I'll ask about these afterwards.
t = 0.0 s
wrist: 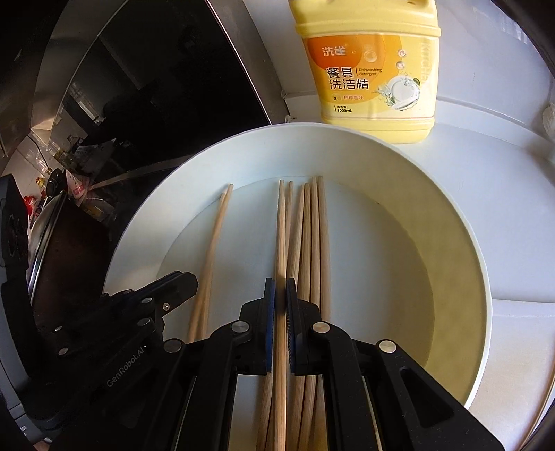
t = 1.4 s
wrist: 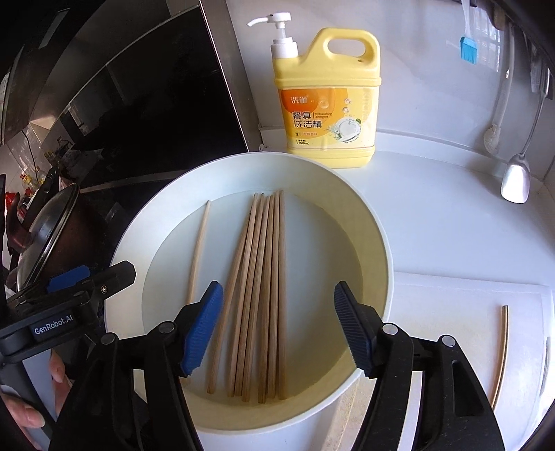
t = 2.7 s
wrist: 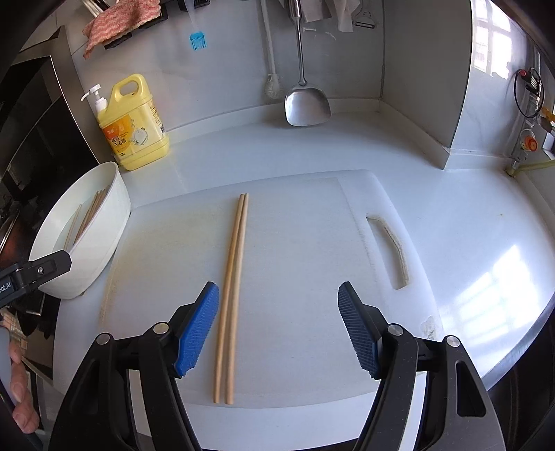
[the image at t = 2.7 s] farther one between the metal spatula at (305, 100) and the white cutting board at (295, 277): The metal spatula.
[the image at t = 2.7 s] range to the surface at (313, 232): 23.1 cm.
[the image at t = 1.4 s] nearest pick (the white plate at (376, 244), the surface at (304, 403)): The surface at (304, 403).
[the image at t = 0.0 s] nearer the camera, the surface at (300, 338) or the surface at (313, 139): The surface at (300, 338).
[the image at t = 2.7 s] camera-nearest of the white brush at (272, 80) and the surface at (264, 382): The surface at (264, 382).
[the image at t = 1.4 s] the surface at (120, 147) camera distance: 35.7 cm.
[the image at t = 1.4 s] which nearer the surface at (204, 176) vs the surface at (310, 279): The surface at (310, 279).
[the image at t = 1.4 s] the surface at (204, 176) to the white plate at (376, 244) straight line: 22.2 cm.
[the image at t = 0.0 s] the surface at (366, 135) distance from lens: 12.8 cm.
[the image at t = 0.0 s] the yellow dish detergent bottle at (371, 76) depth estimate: 14.2 cm.
